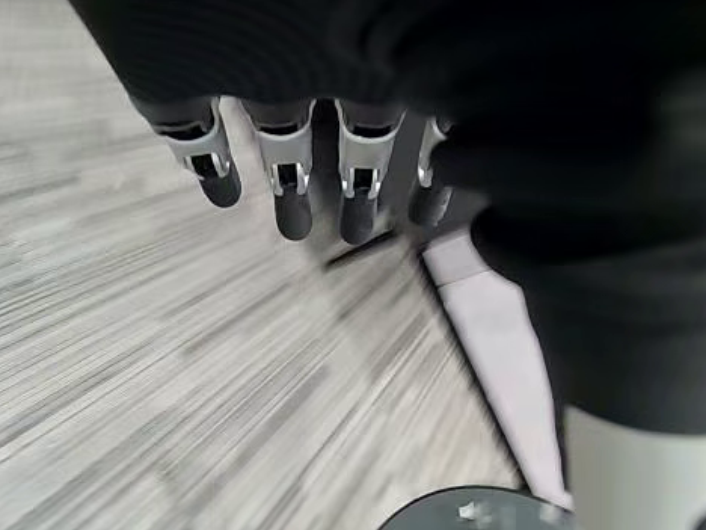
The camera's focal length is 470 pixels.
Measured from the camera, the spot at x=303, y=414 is 861mm away.
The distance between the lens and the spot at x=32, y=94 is 627mm.
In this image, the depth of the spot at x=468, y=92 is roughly 64mm.
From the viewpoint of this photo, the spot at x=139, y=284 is 680mm away.
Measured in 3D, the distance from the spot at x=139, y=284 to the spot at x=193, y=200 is 180mm.
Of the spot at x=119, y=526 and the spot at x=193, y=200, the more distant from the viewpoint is the spot at x=193, y=200.
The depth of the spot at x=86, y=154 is 667mm.
